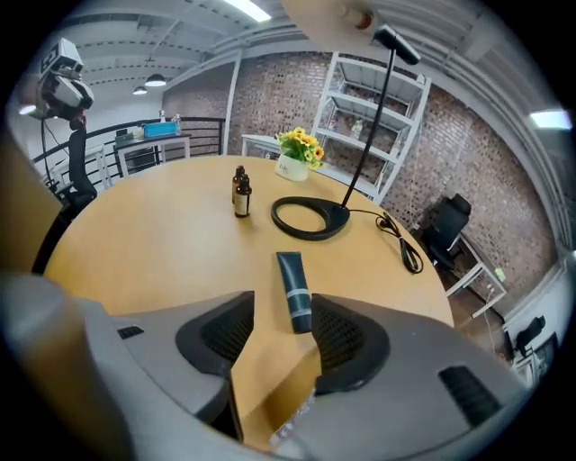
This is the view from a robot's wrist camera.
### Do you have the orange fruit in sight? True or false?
false

